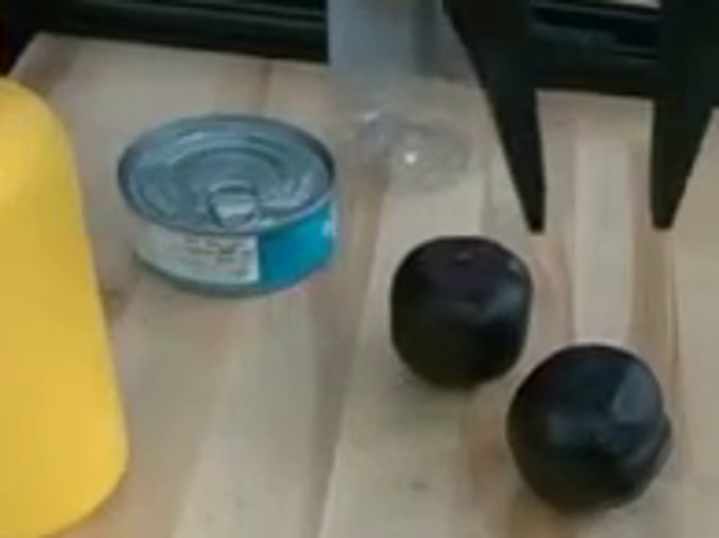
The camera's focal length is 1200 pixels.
the spot at pixel (x=422, y=219) depth = 55.9cm
the spot at pixel (x=422, y=219) → the spot at pixel (x=263, y=407) length = 13.6cm
closer to viewer the spot at pixel (x=518, y=536) vs the spot at pixel (x=352, y=101) = the spot at pixel (x=518, y=536)
sensor-to-spot at pixel (x=108, y=105) distance = 62.9cm
closer one (the spot at pixel (x=263, y=407), the spot at pixel (x=499, y=167)) = the spot at pixel (x=263, y=407)
the spot at pixel (x=20, y=245) depth = 35.5cm
the spot at pixel (x=352, y=101)–the spot at pixel (x=499, y=167) distance = 7.6cm
